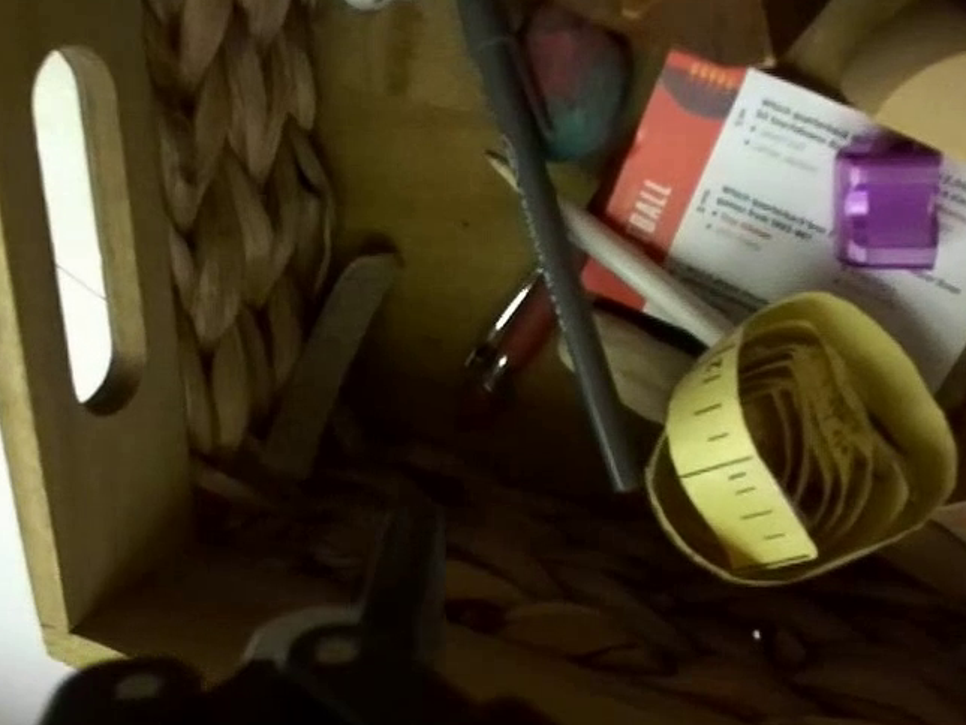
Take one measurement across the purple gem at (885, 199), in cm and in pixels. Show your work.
True span ~ 2.1 cm
Endpoints: (835, 198), (938, 202)
Span in the image = sqrt((938 - 835)**2 + (202 - 198)**2) = 103 px
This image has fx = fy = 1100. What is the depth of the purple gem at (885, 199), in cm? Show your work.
Distance = focal length * true span / span in the image = 1100 * 2.1 / 103 = 22.4 cm
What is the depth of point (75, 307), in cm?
36.1
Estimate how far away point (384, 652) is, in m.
0.12
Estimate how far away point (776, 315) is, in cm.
24.2
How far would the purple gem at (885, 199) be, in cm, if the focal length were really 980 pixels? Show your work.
Distance = focal length * true span / span in the image = 980 * 2.1 / 103 = 20.0 cm
